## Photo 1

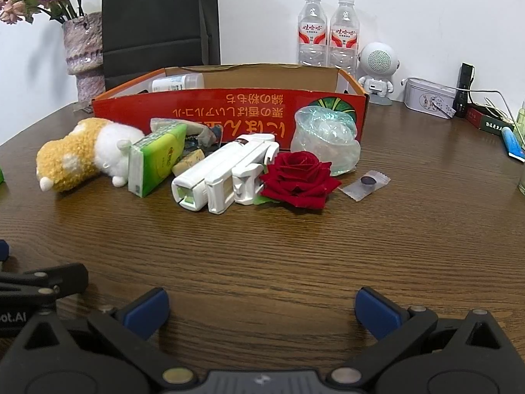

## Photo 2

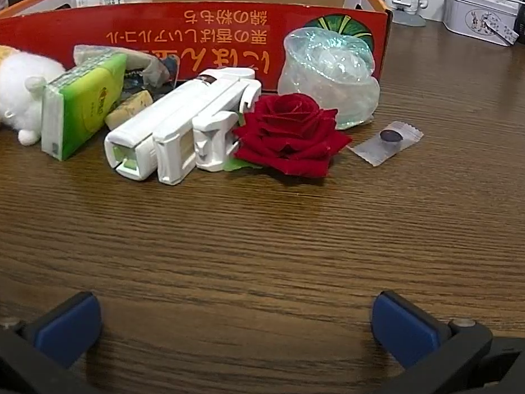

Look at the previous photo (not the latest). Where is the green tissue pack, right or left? left
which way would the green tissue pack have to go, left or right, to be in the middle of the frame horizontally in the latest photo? right
